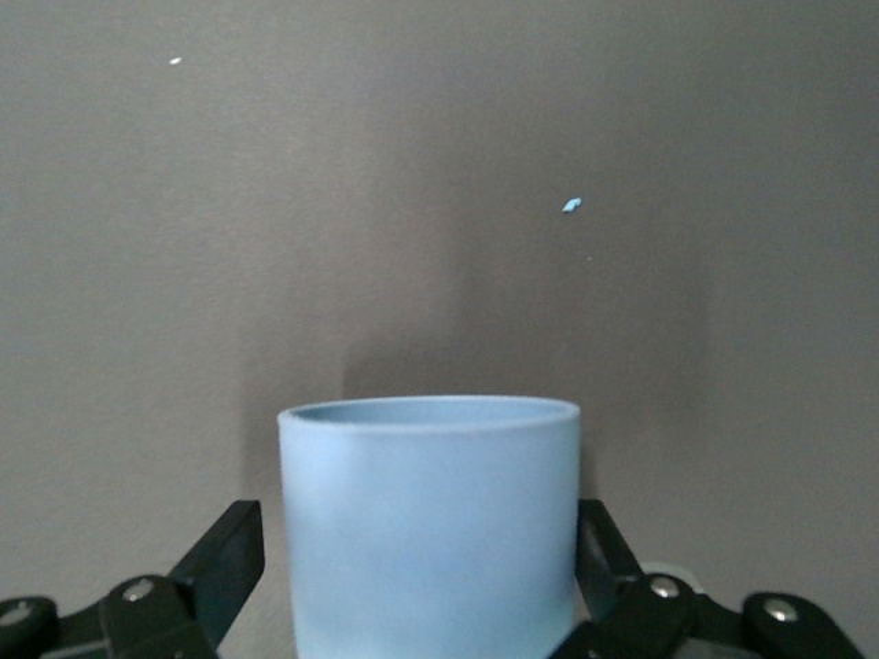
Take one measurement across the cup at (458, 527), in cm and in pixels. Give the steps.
Real size ≈ 7.1 cm
Edges: (286, 527), (574, 527)
Size in pixels = 574 − 286 = 288 px
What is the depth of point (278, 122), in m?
0.196
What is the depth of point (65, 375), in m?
0.180
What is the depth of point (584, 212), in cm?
19.7
